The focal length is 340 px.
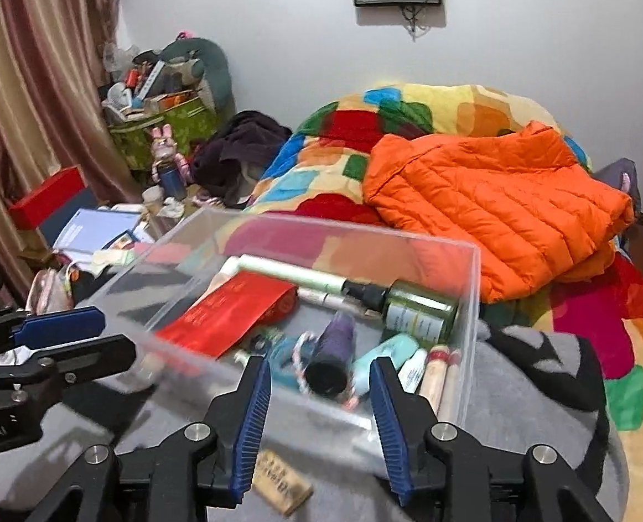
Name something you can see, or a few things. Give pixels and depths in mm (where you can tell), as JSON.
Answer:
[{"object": "green bottle", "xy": [420, 311], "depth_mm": 236}, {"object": "red packet", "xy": [228, 315], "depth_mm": 248}, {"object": "clear plastic bin", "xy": [474, 281]}, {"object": "pale green tube", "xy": [296, 273], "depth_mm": 299}, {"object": "brown tag", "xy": [281, 480], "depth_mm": 163}, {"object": "purple bottle", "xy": [336, 345], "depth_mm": 205}]

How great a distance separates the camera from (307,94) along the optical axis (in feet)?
5.439

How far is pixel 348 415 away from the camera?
0.448 feet

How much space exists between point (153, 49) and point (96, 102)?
0.501m

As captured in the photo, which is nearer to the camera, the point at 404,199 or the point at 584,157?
the point at 404,199

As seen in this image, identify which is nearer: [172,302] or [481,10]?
[172,302]

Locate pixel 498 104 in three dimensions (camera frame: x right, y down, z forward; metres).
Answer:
(0.437, -0.393, 0.701)

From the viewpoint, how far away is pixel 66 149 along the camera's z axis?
4.568 feet

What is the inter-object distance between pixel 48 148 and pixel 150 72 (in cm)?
70.7

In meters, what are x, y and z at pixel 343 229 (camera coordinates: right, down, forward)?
(0.017, -0.025, 0.271)

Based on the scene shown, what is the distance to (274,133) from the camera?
1.052 metres

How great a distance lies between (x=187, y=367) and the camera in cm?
17.6

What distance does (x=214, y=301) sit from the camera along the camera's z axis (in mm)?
261

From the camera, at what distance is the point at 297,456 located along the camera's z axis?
7.32 inches

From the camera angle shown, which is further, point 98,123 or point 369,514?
point 98,123

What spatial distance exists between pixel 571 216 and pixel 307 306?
38.4cm

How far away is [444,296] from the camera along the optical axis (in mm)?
238

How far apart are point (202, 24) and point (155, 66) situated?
35.9cm
